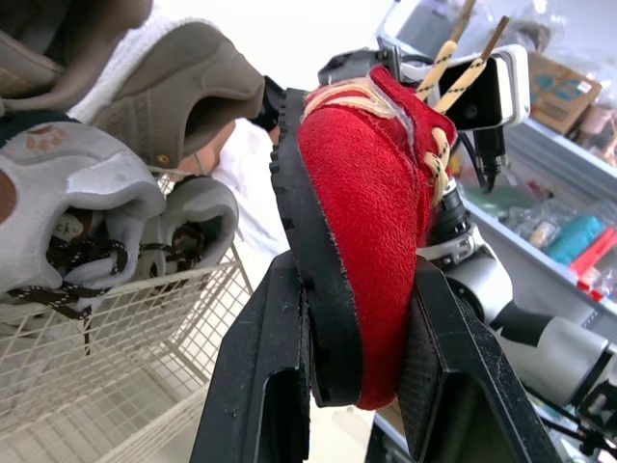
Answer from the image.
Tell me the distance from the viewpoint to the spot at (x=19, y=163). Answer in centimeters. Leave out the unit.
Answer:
15.9
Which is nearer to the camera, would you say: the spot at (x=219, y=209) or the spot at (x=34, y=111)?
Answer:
spot at (x=34, y=111)
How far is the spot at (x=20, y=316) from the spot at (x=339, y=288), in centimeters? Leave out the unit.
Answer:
15.9
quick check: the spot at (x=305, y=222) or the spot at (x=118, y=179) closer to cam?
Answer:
spot at (x=305, y=222)
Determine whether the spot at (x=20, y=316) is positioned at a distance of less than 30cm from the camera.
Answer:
Yep.
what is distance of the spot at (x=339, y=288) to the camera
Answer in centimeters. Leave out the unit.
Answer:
6.9
